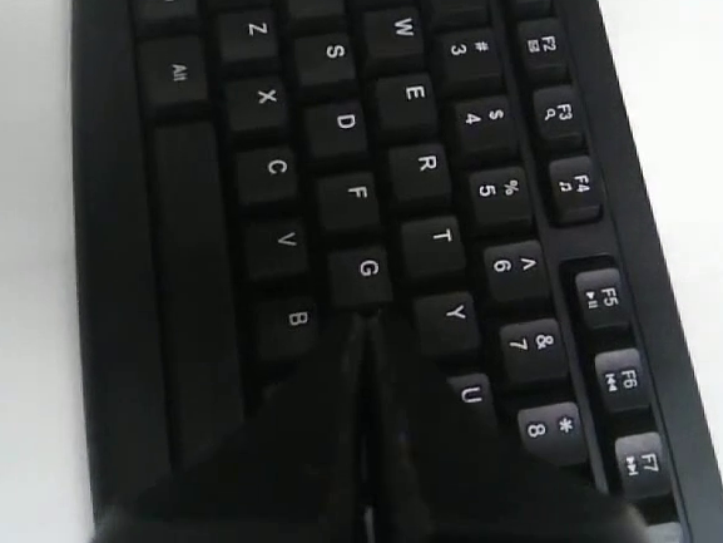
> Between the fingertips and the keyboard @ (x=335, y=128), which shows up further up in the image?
the keyboard @ (x=335, y=128)
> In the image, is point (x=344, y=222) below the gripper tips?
no
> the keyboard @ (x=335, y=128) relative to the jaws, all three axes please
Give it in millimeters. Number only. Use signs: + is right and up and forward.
-7, 40, 54
